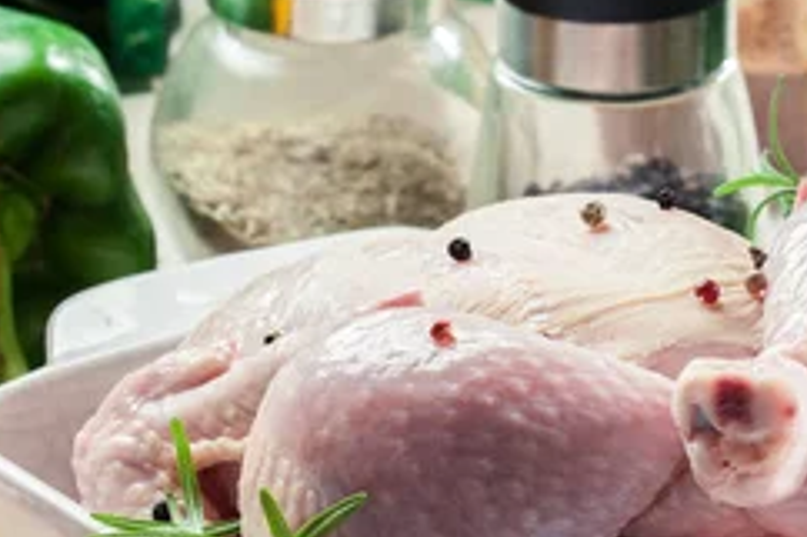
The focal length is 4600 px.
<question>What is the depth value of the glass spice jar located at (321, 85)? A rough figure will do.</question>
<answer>Roughly 132 cm.</answer>
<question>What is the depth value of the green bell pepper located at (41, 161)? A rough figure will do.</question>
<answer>Roughly 129 cm.</answer>
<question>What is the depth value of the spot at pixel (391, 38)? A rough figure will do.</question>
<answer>Roughly 131 cm.</answer>
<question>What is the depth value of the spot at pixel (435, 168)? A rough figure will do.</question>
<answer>Roughly 133 cm.</answer>
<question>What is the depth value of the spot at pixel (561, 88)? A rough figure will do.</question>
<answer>Roughly 123 cm.</answer>
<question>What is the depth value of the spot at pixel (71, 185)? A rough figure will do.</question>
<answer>Roughly 129 cm.</answer>
